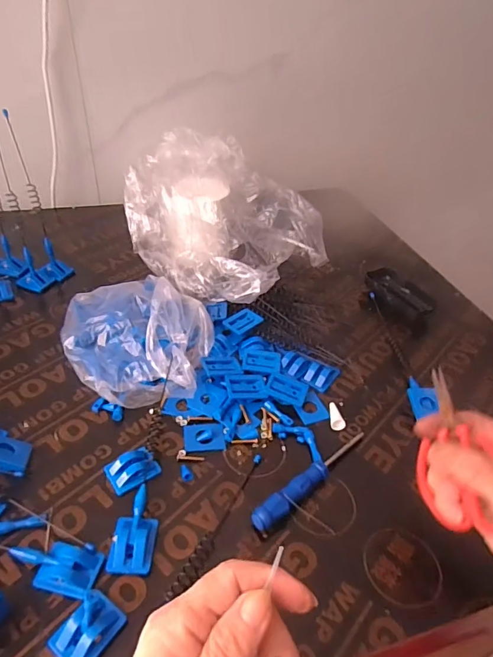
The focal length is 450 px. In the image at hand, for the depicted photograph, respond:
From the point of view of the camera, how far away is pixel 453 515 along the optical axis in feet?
1.074

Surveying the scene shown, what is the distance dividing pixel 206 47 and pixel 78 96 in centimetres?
24.8

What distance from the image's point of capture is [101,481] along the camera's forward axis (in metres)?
0.416

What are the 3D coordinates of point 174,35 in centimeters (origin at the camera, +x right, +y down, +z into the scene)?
(-12.7, -51.8, 79.1)

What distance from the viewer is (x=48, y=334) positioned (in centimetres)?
56.2

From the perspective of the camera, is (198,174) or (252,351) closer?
(252,351)

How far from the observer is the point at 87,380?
0.498 meters

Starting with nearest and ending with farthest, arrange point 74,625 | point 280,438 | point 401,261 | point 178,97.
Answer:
point 74,625 → point 280,438 → point 401,261 → point 178,97

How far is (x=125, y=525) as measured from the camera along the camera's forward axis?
0.375m

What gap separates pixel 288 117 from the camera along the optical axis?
1.149 meters

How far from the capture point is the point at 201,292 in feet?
1.949

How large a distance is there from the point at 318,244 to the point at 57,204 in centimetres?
50.5

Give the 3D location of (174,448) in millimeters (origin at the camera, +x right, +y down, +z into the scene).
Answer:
(-72, 120, 446)

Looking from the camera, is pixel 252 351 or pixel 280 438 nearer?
pixel 280 438

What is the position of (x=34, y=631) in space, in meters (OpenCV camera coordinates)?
(-0.152, 0.218, 0.322)

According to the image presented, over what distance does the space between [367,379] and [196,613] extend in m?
0.371

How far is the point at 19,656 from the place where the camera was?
1.014 ft

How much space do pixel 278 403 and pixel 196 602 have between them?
288 mm

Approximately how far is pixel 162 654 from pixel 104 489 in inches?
8.90

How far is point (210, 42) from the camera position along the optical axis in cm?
81.5

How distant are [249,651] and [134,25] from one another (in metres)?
0.882

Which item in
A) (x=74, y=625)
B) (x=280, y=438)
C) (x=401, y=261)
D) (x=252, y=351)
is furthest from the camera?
(x=401, y=261)

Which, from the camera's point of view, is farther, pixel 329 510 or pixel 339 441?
pixel 339 441
